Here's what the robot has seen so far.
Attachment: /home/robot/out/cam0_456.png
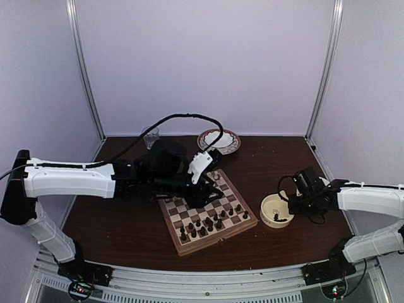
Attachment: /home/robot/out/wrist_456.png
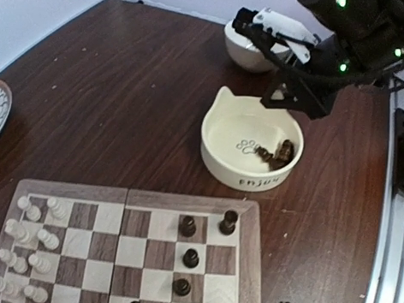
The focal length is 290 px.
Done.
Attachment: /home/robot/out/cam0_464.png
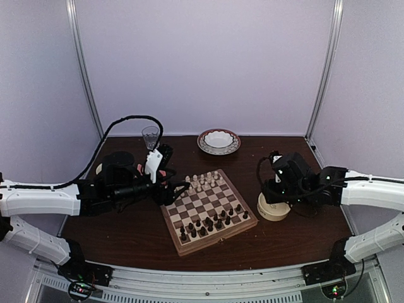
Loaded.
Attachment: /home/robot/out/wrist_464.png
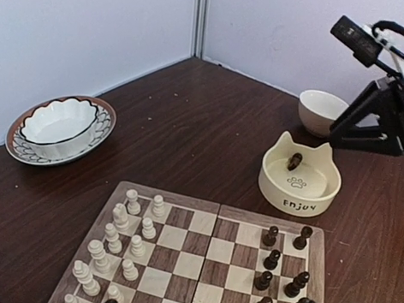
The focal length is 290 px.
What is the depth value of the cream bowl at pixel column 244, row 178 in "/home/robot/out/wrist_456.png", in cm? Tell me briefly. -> 32.4 cm.
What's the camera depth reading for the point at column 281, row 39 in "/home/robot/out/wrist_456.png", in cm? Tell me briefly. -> Approximately 28.6 cm.
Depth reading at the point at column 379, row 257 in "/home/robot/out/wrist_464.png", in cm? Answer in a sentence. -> The point at column 379, row 257 in "/home/robot/out/wrist_464.png" sits about 34.1 cm away.
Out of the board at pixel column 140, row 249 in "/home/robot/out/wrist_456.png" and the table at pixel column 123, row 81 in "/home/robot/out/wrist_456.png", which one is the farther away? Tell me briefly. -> Probably the table.
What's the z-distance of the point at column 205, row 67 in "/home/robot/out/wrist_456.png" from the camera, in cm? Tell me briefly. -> 48.3 cm, roughly.
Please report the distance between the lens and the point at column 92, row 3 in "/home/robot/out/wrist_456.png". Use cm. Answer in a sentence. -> It's roughly 64.7 cm from the lens.
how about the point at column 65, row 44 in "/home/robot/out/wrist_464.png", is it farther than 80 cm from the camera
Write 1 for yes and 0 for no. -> 0
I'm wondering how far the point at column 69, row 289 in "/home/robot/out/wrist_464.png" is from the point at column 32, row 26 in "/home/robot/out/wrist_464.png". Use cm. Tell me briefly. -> Best guess: 46.3 cm.
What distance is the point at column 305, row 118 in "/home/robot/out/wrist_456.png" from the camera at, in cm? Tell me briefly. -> 42.4 cm, roughly.
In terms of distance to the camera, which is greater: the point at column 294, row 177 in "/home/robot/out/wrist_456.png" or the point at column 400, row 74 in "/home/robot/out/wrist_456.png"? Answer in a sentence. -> That would be the point at column 400, row 74 in "/home/robot/out/wrist_456.png".
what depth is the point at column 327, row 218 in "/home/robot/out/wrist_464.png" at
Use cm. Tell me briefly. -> 39.4 cm.
